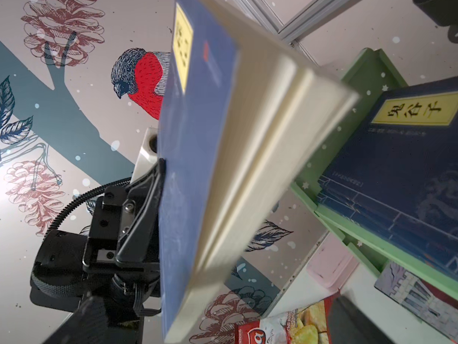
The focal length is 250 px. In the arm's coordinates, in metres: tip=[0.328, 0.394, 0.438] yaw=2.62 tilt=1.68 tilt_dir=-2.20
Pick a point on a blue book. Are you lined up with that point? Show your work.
Blue book: pixel (453, 174)
Spot straight below the gripper: (218, 309)
Offset right in the picture ≈ 0.134 m
Offset up in the picture ≈ 0.100 m
Picture right, in the arm's axes = (cos(yaw), sin(yaw)) = (cos(2.62), sin(2.62)) = (-0.867, 0.498)
Picture up, in the arm's axes = (-sin(yaw), cos(yaw)) = (-0.498, -0.867)
Move = offset right × picture right + offset up × picture up = 0.134 × (-0.867, 0.498) + 0.100 × (-0.498, -0.867) = (-0.166, -0.020) m
Goal = tip + move = (0.328, 0.394) + (-0.166, -0.020) = (0.162, 0.374) m
Length of the move = √((-0.166)² + (-0.020)²) = 0.167 m
Lined up (within 0.02 m)? 0.167 ≥ 0.02, so no
